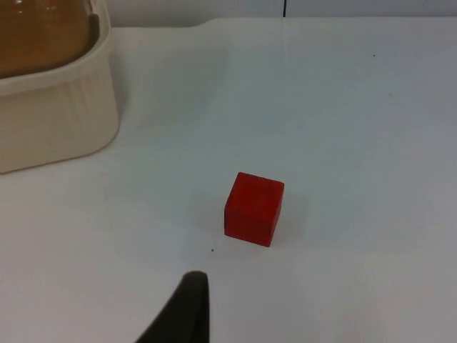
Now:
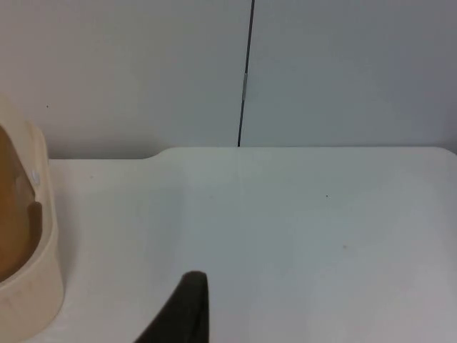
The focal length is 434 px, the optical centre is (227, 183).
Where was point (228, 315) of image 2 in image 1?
[272, 143]
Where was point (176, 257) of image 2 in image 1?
[222, 101]
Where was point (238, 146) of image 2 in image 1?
[283, 17]
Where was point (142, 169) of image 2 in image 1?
[189, 35]
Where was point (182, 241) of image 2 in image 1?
[227, 90]
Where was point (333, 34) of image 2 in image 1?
out of view
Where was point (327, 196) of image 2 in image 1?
[373, 55]
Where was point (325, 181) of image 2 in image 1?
[372, 44]
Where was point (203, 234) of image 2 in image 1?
[247, 84]
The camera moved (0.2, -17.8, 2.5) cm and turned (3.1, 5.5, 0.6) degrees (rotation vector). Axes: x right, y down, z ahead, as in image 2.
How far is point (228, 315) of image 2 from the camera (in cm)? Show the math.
Same point in image 1: (272, 143)
Lens distortion: small
Corrected for the turn = (272, 143) rotated by (-3.1, -5.5, -0.6) degrees = (230, 167)
Parallax in y = 167 − 315 = -148 px
Pixels from centre = 167 − 183 = -16 px
Depth = (focal length × move down − pixels from centre × move ahead) / parallax = (434 × (-17.8) − (-16) × 2.5) / (-148) = (-7725.2 − (-40)) / (-148) = -7685.2 / (-148) = 51.9 cm
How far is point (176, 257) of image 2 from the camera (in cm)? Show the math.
Same point in image 1: (222, 101)
Lens distortion: small
Corrected for the turn = (222, 101) rotated by (-3.1, -5.5, -0.6) degrees = (180, 125)
Parallax in y = 125 − 257 = -132 px
Pixels from centre = 125 − 183 = -58 px
Depth = (focal length × move down − pixels from centre × move ahead) / parallax = (434 × (-17.8) − (-58) × 2.5) / (-132) = (-7725.2 − (-145)) / (-132) = -7580.2 / (-132) = 57.4 cm
